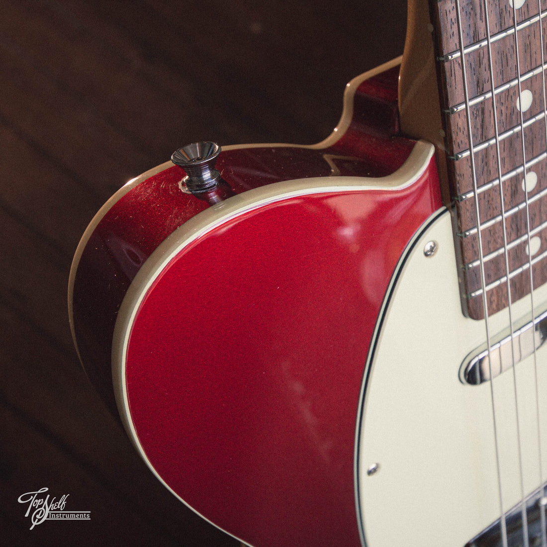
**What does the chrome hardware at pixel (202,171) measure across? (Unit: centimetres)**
1.5 cm

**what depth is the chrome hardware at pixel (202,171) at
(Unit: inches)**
9.6 in

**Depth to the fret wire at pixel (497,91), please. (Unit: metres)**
0.255 m

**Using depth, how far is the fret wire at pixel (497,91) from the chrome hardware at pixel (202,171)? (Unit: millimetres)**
92 mm

